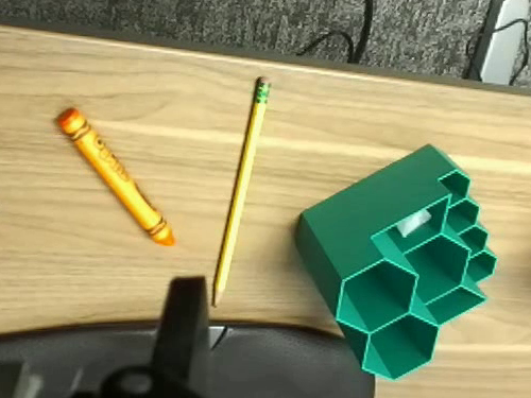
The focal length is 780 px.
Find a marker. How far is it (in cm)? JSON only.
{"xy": [72, 123], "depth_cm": 45.7}
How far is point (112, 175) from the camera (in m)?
0.478
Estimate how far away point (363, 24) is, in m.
1.238
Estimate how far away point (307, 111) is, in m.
0.499
